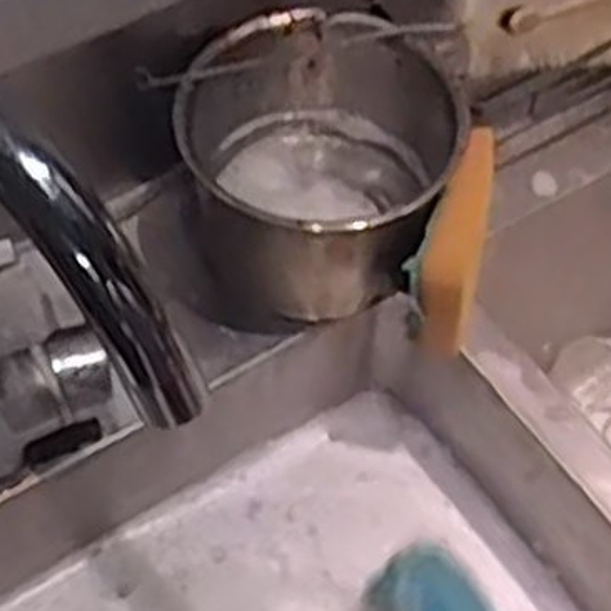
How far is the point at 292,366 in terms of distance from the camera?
28.12 inches

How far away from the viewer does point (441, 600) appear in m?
0.609

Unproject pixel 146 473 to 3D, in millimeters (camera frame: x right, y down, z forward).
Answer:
(-98, 103, 713)

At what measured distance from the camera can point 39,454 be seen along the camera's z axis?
2.028ft

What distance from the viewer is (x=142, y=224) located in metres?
0.719

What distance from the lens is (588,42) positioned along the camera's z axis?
75.2 centimetres

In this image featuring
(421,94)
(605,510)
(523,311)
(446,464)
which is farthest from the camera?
(523,311)

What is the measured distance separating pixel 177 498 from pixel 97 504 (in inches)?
2.19

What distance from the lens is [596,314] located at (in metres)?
0.992

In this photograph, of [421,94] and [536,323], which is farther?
[536,323]

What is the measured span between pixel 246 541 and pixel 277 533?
0.021 m

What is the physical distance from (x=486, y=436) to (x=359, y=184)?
0.170 metres

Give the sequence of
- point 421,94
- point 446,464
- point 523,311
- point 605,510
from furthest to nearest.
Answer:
point 523,311 > point 446,464 > point 421,94 > point 605,510

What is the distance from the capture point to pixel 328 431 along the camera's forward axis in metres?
0.782

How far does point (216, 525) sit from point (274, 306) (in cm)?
14.8

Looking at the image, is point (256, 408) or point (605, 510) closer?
point (605, 510)

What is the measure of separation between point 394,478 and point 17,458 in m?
0.261

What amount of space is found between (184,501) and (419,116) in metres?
0.278

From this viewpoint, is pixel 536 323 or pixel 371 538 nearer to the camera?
pixel 371 538

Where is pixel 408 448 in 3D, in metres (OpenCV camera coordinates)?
(0.068, 0.094, 0.773)

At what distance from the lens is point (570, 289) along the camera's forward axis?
3.204ft

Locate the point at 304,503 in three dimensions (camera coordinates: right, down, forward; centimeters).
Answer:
(0.0, 12.6, 74.1)

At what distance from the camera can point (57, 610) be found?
2.260 feet
